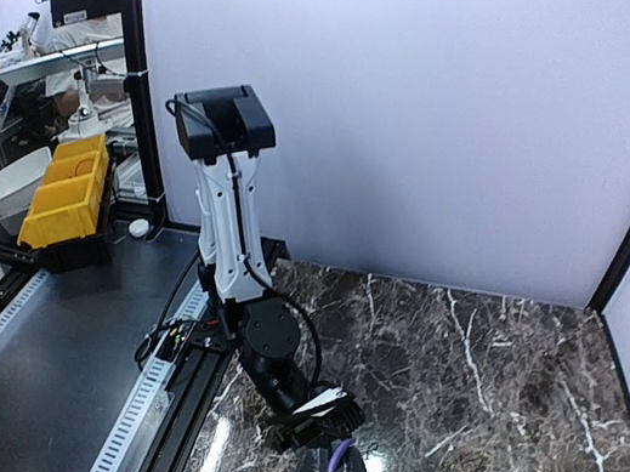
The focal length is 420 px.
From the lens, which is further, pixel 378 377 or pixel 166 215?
pixel 166 215

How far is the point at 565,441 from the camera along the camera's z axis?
0.513 m

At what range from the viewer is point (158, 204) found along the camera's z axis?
34.40 inches

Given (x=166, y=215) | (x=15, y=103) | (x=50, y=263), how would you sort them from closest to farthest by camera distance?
(x=50, y=263) → (x=166, y=215) → (x=15, y=103)

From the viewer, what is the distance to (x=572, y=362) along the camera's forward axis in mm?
640

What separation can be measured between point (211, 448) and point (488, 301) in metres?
0.576

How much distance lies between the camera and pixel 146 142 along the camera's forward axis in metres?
0.796

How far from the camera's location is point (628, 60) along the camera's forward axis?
0.515 metres

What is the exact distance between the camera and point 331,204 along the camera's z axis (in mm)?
807

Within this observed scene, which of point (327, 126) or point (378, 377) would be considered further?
point (327, 126)

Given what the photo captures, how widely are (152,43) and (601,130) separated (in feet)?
2.711

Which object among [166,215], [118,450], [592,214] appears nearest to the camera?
[118,450]

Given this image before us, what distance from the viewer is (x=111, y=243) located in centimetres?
85.7

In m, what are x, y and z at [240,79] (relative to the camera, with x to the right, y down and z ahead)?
(-0.132, -0.278, 0.697)

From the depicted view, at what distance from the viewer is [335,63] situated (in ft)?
2.131

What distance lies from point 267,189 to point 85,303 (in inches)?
16.66

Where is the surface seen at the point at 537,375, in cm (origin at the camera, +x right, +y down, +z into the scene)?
(38.4, 23.9, 62.2)

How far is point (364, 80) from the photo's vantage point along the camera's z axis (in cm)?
65.6

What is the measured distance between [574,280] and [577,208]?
0.617 feet

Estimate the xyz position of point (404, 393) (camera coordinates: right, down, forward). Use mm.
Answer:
(138, 242, 599)

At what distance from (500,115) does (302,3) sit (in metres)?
0.375

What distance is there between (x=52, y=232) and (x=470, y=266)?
0.843m

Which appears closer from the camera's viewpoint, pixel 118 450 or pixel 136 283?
pixel 118 450
